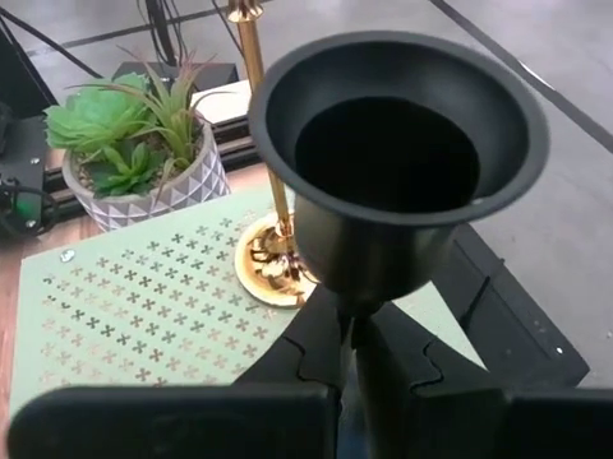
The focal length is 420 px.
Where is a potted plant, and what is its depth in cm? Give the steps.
Position in the image: (143, 170)
Endpoints: (62, 168), (206, 123)
Span in pixels = sqrt((206 - 62)^2 + (168 - 123)^2) = 151 px
Actual span ≈ 12.5 cm
Distance = focal length * actual span / span in pixels = 420 * 12.5 / 151 = 34.8 cm
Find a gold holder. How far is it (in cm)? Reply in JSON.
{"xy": [276, 279], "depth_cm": 22.7}
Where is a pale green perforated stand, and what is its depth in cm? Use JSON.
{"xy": [141, 314], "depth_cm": 23.1}
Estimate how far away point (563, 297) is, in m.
1.22
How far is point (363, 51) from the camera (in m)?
0.07
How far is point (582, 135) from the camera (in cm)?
161.6
